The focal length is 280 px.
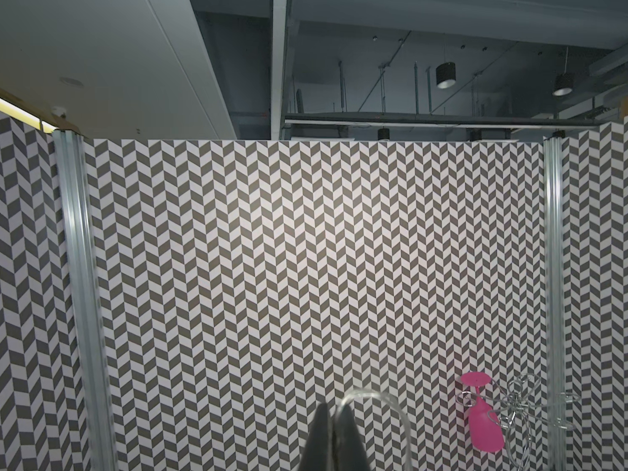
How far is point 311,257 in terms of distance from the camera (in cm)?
69.2

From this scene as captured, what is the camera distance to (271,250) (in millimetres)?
676

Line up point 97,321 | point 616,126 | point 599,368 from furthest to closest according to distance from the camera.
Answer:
1. point 599,368
2. point 616,126
3. point 97,321

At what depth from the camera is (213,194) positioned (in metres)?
0.649

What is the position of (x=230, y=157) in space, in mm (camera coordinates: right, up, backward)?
(-190, 165, -652)

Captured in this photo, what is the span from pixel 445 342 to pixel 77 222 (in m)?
0.909

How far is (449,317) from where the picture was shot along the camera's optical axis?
0.759 meters

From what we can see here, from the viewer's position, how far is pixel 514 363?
0.797 meters

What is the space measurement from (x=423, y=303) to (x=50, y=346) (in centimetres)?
80.2

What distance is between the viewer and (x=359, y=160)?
2.310 ft

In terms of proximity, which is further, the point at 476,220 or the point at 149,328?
the point at 476,220

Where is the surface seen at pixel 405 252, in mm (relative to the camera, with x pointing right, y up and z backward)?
(237, -43, -731)

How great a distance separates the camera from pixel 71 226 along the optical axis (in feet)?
1.882

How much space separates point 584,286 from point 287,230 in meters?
0.800

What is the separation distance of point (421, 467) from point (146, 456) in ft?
2.313

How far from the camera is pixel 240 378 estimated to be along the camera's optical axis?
67.7cm

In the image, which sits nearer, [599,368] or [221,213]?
[221,213]

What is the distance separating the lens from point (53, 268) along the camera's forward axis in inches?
20.93

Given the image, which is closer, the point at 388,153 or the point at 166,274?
the point at 166,274

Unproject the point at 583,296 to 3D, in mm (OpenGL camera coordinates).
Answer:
(724, -152, -750)

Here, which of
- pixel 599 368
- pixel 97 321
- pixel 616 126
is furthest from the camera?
pixel 599 368

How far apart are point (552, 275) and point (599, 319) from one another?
0.137 m

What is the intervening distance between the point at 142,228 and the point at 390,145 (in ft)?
2.011
